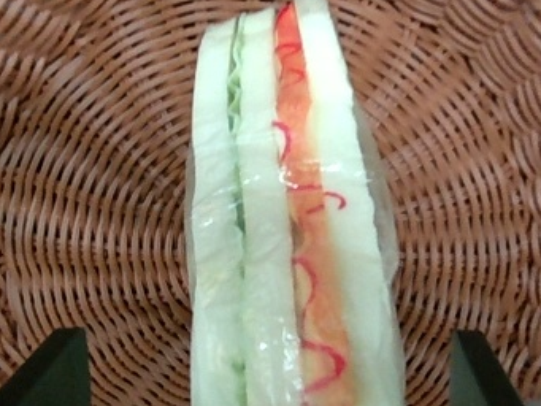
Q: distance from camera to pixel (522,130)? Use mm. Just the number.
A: 229
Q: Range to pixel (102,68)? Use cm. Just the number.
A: 24.6
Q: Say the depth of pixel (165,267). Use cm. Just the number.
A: 25.8
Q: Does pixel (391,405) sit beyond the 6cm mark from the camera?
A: yes
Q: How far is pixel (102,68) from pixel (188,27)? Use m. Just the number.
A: 0.038
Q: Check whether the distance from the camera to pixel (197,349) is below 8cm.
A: no
